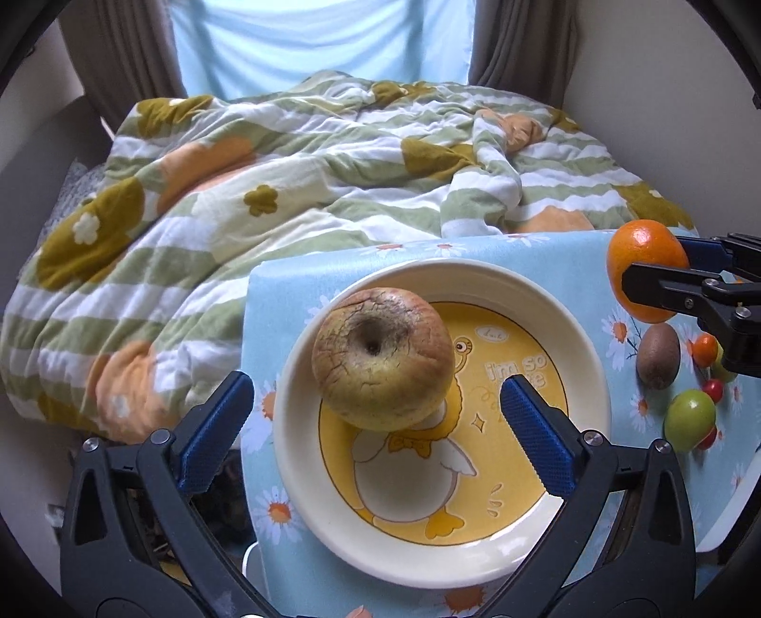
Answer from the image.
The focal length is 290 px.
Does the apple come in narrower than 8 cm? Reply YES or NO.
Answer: YES
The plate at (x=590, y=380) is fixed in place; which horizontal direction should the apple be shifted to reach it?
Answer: right
